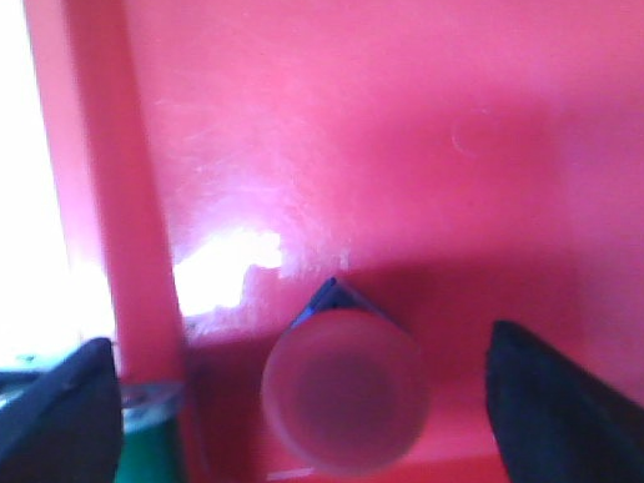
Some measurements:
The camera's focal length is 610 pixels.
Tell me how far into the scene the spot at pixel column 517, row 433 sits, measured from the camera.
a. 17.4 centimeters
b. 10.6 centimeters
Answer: b.
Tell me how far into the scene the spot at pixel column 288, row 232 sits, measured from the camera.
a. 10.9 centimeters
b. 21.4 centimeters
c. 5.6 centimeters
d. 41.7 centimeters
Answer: b.
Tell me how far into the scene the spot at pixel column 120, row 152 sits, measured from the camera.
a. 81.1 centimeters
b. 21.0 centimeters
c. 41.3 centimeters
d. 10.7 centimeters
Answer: b.
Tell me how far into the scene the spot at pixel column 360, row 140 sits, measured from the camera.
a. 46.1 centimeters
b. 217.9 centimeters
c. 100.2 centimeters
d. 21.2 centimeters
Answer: d.
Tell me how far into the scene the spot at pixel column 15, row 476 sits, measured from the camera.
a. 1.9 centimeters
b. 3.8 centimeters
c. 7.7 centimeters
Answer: c.
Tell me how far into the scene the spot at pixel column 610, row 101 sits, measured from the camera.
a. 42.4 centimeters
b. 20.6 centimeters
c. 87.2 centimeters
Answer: b.
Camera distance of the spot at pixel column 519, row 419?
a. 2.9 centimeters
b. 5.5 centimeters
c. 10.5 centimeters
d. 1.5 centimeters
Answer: c.
